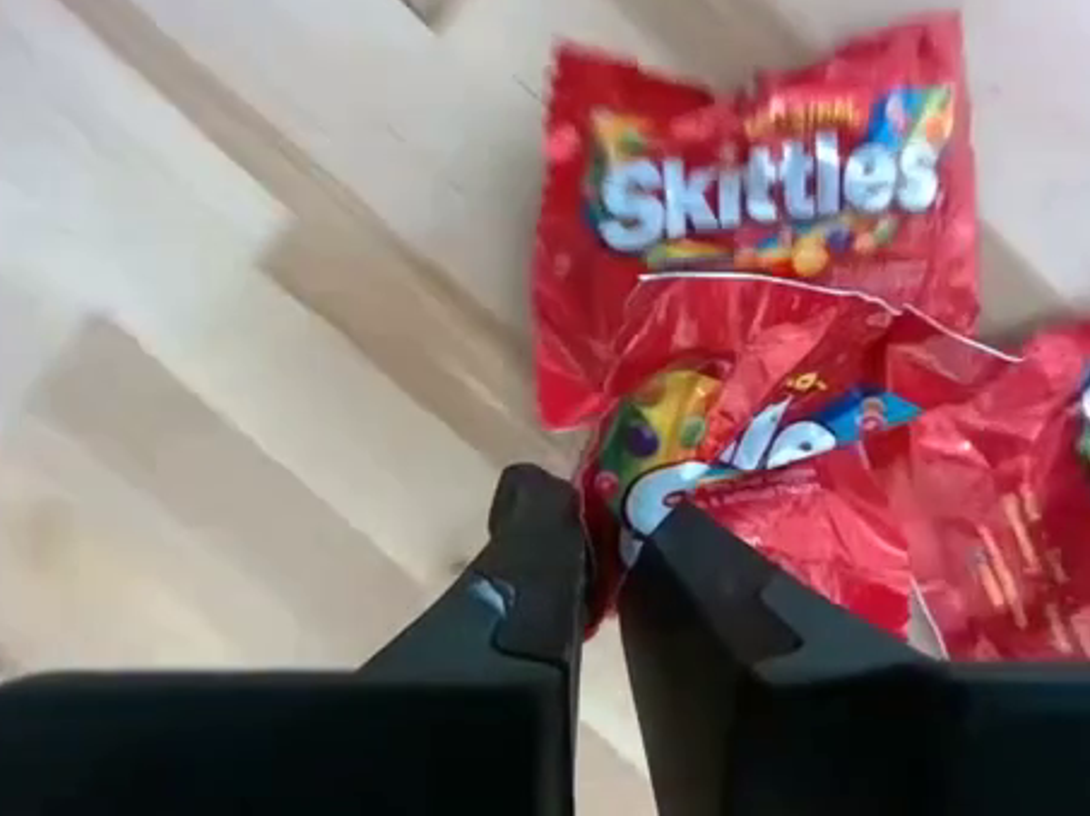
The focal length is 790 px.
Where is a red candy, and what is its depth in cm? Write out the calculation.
Position in the image: (800, 181)
Opposite edges: (538, 239), (972, 202)
Span in pixels = sqrt((972 - 538)**2 + (239 - 202)**2) = 436 px
Physical span ~ 7.2 cm
Depth = focal length * physical span / span in pixels = 790 * 7.2 / 436 = 13.0 cm
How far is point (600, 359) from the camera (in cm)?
13.5
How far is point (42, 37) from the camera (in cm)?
15.6
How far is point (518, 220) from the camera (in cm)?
15.3
